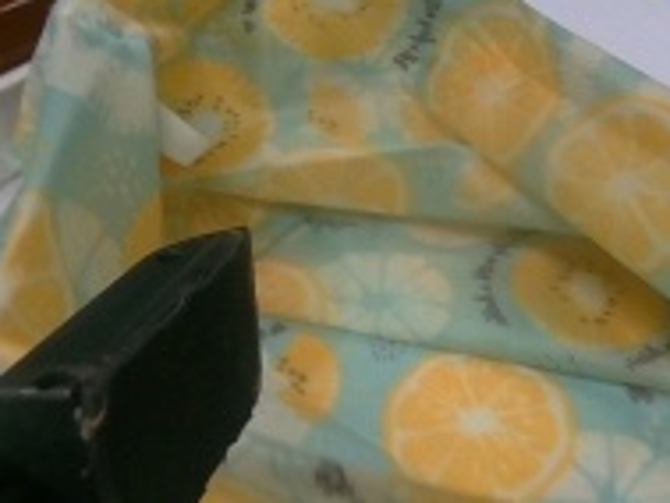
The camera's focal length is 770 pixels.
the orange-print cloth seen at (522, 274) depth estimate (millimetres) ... 237
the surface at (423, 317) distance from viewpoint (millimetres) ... 230
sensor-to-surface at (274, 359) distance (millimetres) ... 229
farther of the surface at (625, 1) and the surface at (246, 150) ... surface at (625, 1)
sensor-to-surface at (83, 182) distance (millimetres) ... 175
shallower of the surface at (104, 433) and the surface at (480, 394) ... surface at (104, 433)
